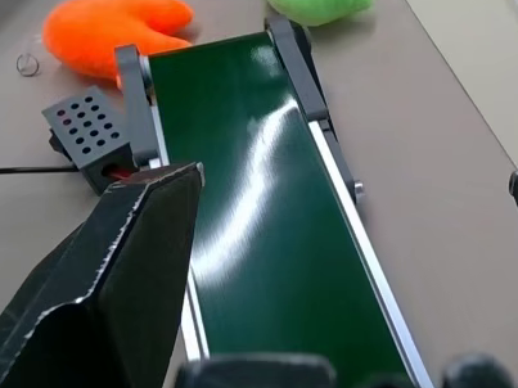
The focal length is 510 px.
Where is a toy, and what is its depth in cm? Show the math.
Position in the image: (85, 30)
Endpoints: (54, 56), (180, 0)
Size in the image = √((180 − 54)² + (56 − 0)²) = 138 px
Real size ≈ 9.6 cm
Depth = focal length × real size / size in the image = 510 × 9.6 / 138 = 35.5 cm
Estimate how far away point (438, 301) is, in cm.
27.9
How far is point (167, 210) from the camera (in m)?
0.08
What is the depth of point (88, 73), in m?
0.35
